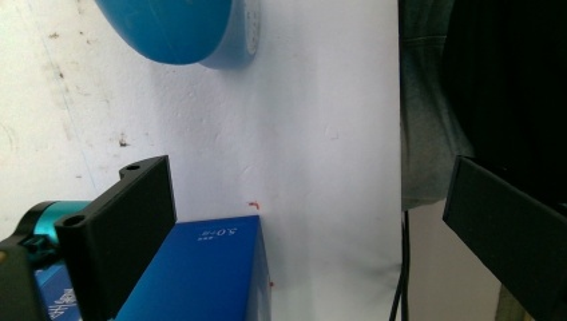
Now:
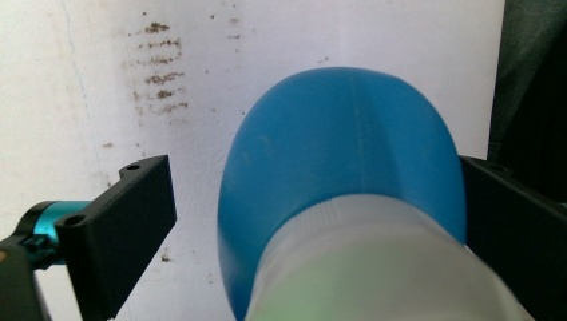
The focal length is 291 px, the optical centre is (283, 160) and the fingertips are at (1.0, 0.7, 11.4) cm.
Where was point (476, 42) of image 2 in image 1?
out of view
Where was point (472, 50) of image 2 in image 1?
out of view
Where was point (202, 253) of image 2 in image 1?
[155, 134]
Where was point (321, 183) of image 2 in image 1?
out of view
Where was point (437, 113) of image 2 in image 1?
out of view
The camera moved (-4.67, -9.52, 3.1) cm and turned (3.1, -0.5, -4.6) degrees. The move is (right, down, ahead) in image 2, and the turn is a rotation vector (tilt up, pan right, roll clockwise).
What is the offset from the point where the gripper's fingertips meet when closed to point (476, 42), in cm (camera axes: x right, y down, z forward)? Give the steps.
Same point in image 1: out of view, so can't triangulate
Depth ≈ 20.1 cm
Right of the camera ≈ 13.5 cm
Down from the camera ≈ -8.3 cm
From the fingertips = (right, down, depth) − fingertips = (13.5, -8.3, 20.1) − (1.0, 0.7, 11.4) = (12.5, -9.0, 8.7) cm
Between the fingers? no
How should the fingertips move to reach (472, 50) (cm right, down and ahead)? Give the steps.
Same point in image 1: out of view, so can't triangulate
Depth ≈ 20.2 cm
Right of the camera ≈ 13.3 cm
Down from the camera ≈ -7.8 cm
From the fingertips = (right, down, depth) − fingertips = (13.3, -7.8, 20.2) − (1.0, 0.7, 11.4) = (12.3, -8.5, 8.8) cm
Between the fingers? no
